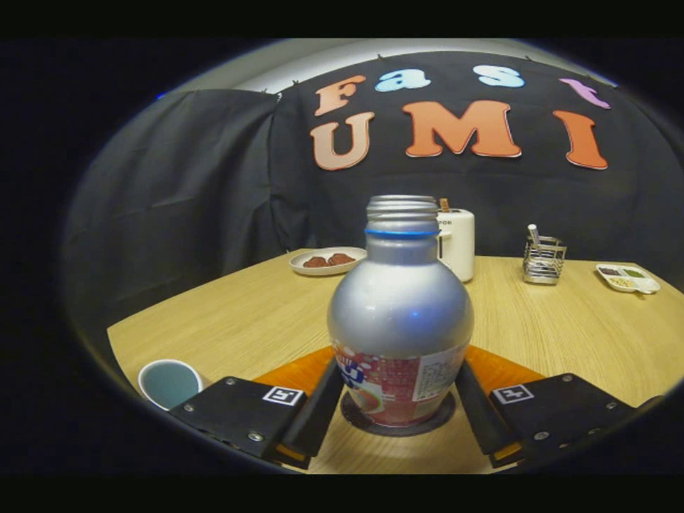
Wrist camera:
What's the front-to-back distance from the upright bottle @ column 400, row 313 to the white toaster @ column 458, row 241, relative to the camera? Approximately 31.7 centimeters.
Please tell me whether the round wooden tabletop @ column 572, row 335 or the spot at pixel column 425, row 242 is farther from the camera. The round wooden tabletop @ column 572, row 335.
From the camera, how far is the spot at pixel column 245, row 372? Approximately 22.8 centimeters.
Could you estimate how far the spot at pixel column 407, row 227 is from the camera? Approximately 8.7 centimeters.
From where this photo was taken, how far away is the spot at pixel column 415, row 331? Approximately 8.0 centimeters.
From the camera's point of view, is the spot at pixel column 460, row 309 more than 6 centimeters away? Yes.
